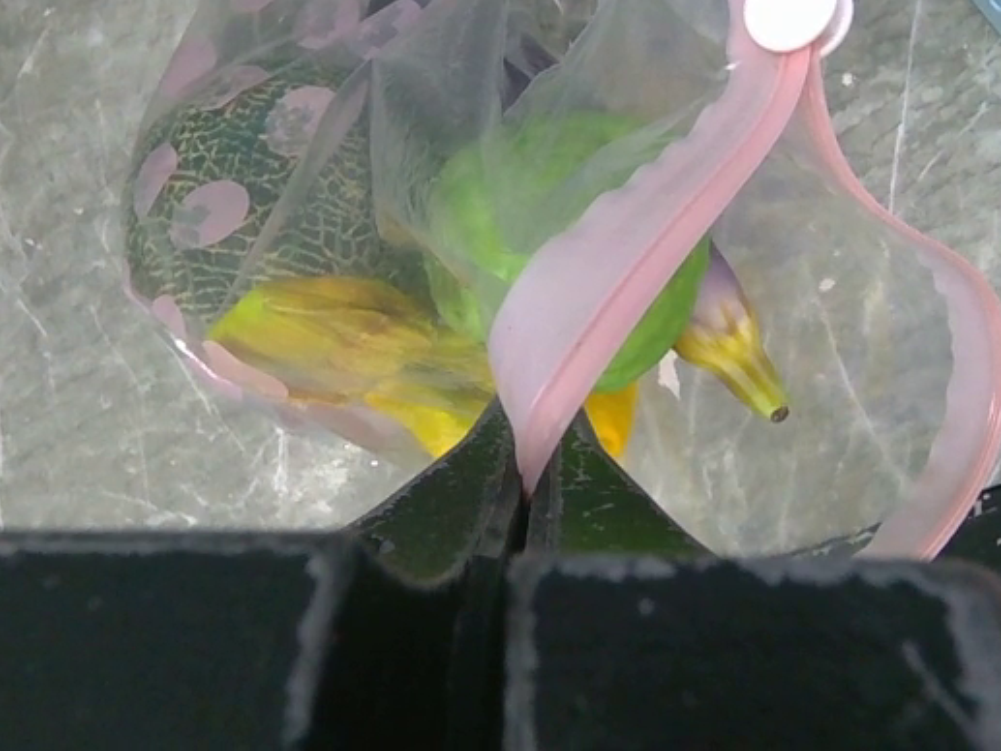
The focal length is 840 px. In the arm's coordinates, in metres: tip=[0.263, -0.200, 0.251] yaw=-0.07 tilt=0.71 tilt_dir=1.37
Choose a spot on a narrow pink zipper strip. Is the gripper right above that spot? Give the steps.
Narrow pink zipper strip: pixel (630, 239)
Going straight down, the gripper lands at: (510, 233)
Gap right in the image ≈ 0.011 m
Gap up in the image ≈ 0.030 m
Image right, in the arm's axes = (cos(yaw), sin(yaw)) = (cos(-0.07), sin(-0.07)) = (0.998, -0.070)
Image up, in the arm's axes = (-sin(yaw), cos(yaw)) = (0.070, 0.998)
Move = gap right × image right + gap up × image up = 0.011 × (0.998, -0.070) + 0.030 × (0.070, 0.998) = (0.013, 0.029) m
New position = tip + move = (0.263, -0.200) + (0.013, 0.029) = (0.276, -0.171) m
Distance to move = √(0.013² + 0.029²) = 0.032 m
Lined up (within 0.02 m)? 0.032 ≥ 0.02, so no
